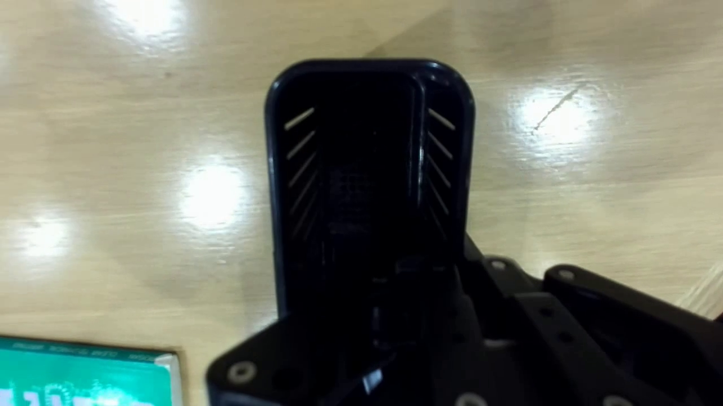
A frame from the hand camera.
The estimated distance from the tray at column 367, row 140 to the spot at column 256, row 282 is 5.8 inches.
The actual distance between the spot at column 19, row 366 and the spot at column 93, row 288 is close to 3.5 inches.
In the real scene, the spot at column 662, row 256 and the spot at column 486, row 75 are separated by 7.0 inches, point to point.
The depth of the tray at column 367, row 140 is 8.7 inches.
